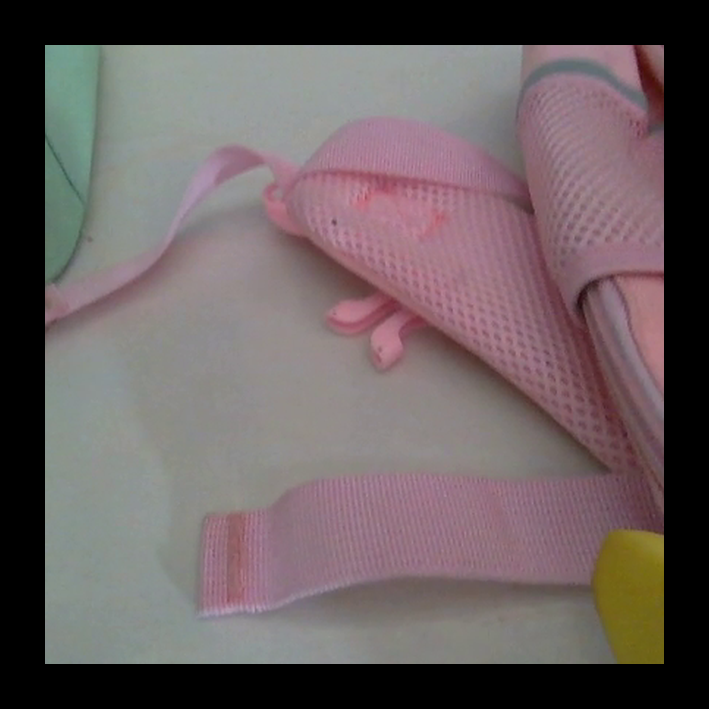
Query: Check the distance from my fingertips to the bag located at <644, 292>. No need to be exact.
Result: 10cm.
